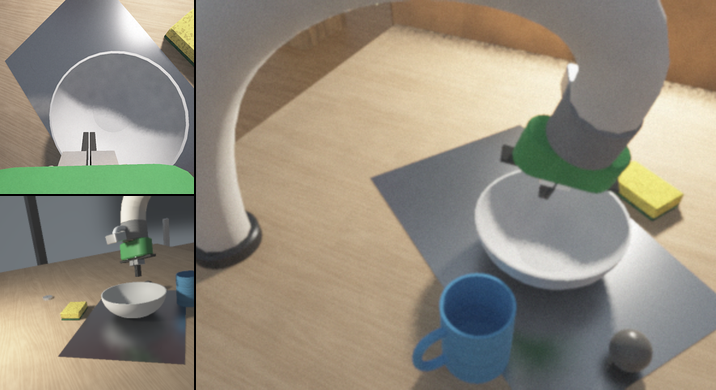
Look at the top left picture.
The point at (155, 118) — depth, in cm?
17.3 centimeters
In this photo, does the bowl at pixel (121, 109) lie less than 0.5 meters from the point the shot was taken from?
yes
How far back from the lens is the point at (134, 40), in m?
0.199 meters
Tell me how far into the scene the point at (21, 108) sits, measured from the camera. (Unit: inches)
9.8 inches
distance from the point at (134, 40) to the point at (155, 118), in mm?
144 millimeters
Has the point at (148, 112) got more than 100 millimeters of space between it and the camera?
yes
